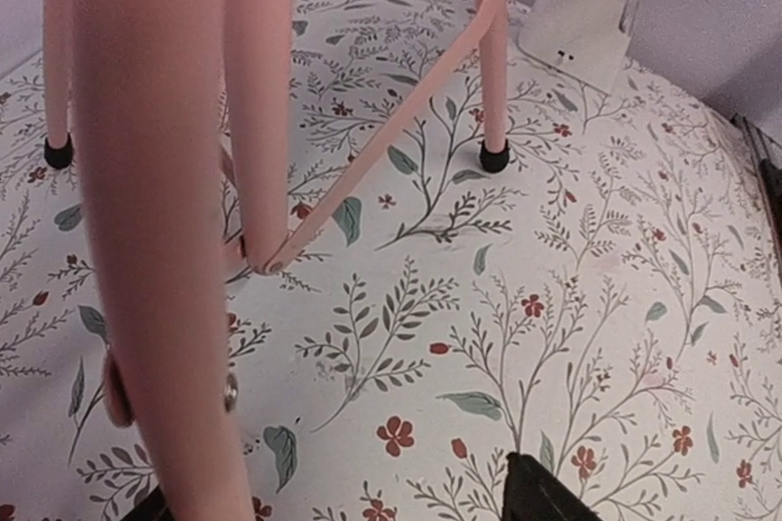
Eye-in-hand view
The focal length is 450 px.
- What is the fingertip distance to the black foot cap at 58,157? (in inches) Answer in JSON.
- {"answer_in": 10.4}
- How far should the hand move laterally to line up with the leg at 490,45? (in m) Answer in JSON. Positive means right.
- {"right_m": 0.058}
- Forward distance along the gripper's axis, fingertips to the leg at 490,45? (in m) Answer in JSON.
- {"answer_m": 0.141}
